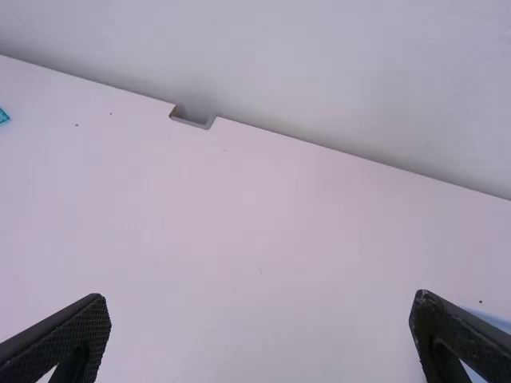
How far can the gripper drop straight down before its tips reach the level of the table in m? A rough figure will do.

0.24

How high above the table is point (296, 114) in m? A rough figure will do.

0.02

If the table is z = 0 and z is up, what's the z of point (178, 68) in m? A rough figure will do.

0.05

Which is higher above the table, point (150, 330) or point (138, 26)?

point (138, 26)

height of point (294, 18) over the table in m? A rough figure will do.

0.15

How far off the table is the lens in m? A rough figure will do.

0.33

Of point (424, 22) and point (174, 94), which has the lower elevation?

point (174, 94)

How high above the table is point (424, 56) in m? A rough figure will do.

0.15

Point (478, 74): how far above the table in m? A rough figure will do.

0.14

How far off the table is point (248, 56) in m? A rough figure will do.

0.09

